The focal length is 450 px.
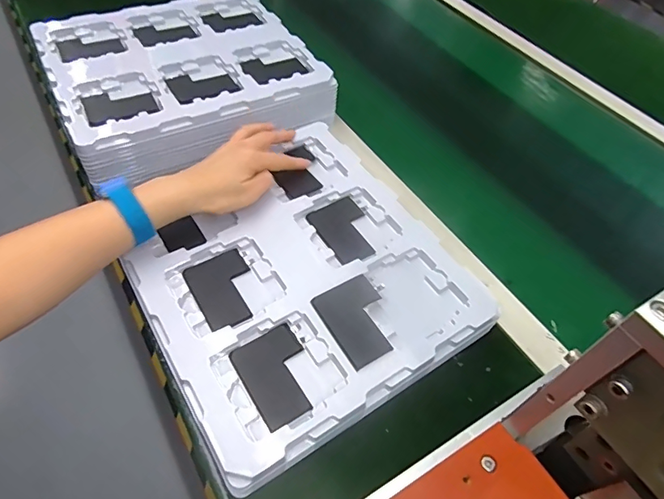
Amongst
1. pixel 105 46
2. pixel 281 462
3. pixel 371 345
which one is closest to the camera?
pixel 281 462

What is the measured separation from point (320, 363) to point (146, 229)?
0.195m

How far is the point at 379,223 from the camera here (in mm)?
481

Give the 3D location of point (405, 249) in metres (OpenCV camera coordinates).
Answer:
(0.075, 0.000, 0.456)

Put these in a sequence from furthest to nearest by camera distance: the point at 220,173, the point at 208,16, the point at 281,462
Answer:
the point at 208,16 > the point at 220,173 > the point at 281,462

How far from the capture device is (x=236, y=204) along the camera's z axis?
0.446 metres

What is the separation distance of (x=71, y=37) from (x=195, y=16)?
168 mm

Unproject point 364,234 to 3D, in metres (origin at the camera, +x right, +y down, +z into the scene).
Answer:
(0.034, -0.016, 0.470)

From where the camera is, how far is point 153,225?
0.412 m

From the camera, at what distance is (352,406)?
35.4 centimetres

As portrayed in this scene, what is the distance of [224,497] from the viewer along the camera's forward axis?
1.115ft

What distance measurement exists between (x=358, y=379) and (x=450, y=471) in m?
0.120

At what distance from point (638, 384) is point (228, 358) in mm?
289

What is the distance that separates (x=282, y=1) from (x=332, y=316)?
147.5 centimetres

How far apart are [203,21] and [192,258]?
408mm

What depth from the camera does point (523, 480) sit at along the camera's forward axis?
0.259 meters

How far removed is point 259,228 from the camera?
0.462m

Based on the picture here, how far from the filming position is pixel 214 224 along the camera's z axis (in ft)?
1.486

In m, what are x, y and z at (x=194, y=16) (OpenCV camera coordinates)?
(-0.200, -0.338, 0.650)

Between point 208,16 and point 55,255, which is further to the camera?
point 208,16

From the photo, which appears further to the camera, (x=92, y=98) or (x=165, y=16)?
(x=165, y=16)

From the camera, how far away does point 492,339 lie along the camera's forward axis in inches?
17.23

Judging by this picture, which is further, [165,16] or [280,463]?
[165,16]
